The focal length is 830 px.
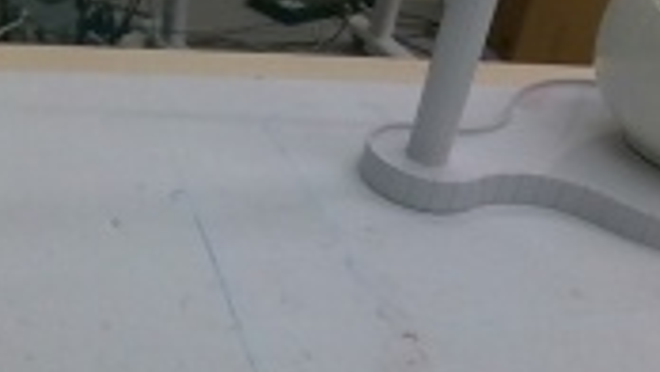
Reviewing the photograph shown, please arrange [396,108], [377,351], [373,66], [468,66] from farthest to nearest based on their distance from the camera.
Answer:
1. [373,66]
2. [396,108]
3. [468,66]
4. [377,351]

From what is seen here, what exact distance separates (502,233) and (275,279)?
11.5 cm

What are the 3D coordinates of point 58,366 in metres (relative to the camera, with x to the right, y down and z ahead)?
(-0.084, 0.056, 0.249)

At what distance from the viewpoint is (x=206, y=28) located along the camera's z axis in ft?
7.40

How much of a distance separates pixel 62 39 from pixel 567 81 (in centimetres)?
145.0

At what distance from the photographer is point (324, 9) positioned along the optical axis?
2420 millimetres

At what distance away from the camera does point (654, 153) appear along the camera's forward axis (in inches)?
16.49

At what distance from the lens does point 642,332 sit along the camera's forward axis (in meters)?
0.32

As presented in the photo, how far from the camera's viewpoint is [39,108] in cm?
38.5

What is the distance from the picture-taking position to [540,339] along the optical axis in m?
0.31

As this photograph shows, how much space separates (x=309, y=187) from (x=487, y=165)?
86 mm

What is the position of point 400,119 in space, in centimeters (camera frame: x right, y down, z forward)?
(3.7, -3.5, 44.8)

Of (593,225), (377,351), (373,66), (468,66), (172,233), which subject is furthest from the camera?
(373,66)

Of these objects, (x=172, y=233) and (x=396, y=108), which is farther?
(x=396, y=108)

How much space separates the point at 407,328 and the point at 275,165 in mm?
115

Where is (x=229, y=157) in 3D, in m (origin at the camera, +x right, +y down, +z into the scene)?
(-0.046, -0.013, 0.379)

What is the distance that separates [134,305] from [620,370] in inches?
6.94

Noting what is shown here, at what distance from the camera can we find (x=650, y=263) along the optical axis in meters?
0.37

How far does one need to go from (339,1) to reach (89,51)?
205.2 cm

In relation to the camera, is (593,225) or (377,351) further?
(593,225)

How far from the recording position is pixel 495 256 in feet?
1.15

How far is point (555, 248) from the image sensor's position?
14.34 inches

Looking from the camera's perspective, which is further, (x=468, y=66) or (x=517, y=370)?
(x=468, y=66)
